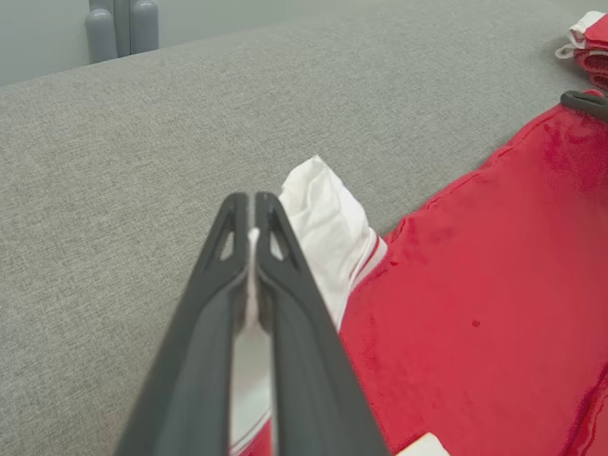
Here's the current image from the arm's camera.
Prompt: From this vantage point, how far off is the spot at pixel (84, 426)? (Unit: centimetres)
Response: 17.9 cm

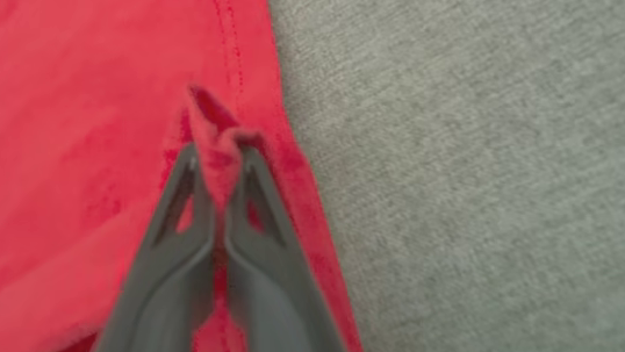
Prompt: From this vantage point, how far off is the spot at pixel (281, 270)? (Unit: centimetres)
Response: 7.8 cm

